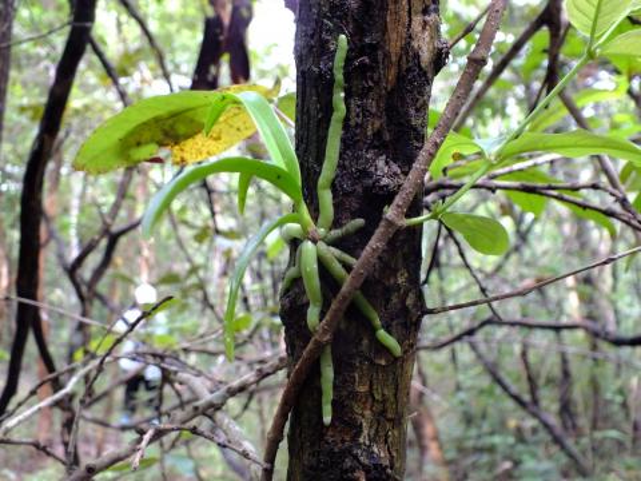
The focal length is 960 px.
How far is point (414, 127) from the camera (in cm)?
46.9
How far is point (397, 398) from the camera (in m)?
0.46
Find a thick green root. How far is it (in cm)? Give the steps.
Position in the image: (358, 299)
Opposite edges: (318, 243), (399, 356)
Apparent span = sqrt((399 - 318)^2 + (356 - 243)^2) = 139 px
True span ≈ 6.5 cm
Distance from the camera = focal length * true span / apparent span = 960 * 6.5 / 139 = 44.9 cm
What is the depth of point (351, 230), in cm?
45.7
